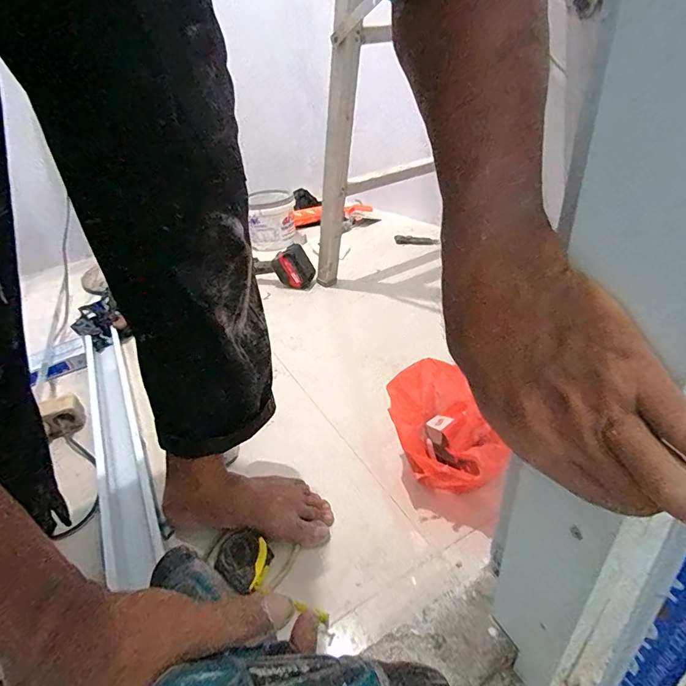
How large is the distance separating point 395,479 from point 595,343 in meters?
0.53

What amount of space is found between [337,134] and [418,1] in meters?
0.81

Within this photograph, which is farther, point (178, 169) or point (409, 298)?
point (409, 298)

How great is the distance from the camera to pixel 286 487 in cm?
67.0

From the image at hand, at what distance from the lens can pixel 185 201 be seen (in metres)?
0.43

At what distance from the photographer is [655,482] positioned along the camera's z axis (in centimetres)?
20.0

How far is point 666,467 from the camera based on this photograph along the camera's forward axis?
0.649 ft

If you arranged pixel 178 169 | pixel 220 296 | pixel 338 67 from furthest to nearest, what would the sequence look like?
pixel 338 67 → pixel 220 296 → pixel 178 169

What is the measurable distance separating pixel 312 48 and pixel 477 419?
1.80 m

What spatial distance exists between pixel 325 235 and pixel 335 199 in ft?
0.41

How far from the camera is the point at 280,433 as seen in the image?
815 millimetres

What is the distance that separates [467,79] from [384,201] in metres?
1.60

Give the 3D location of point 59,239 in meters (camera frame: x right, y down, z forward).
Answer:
(-0.845, -0.310, 1.290)

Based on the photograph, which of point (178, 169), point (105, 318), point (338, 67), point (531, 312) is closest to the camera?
point (531, 312)

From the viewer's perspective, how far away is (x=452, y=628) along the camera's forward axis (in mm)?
467

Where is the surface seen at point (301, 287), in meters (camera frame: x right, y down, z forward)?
(-0.125, -0.168, 1.310)

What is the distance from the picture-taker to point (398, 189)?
1.75 metres

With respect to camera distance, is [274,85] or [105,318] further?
[274,85]

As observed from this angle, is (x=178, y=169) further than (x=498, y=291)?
Yes

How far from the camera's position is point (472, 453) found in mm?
597

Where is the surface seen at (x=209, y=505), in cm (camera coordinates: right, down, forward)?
(-18.2, 22.1, 58.9)

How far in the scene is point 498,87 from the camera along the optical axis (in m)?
0.24

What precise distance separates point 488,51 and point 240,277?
0.33m
